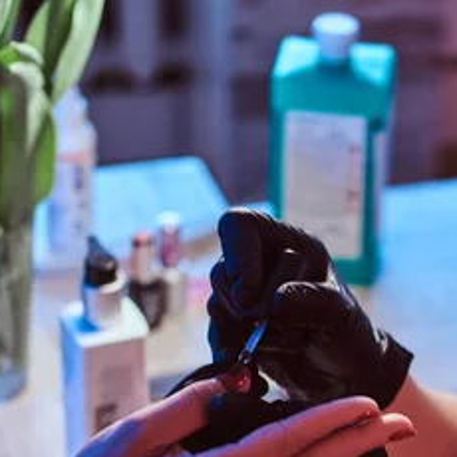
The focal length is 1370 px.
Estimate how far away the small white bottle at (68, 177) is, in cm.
124.3
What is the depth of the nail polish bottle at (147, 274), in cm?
119.4
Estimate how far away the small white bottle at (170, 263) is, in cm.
121.6
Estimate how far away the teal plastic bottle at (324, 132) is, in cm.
122.6
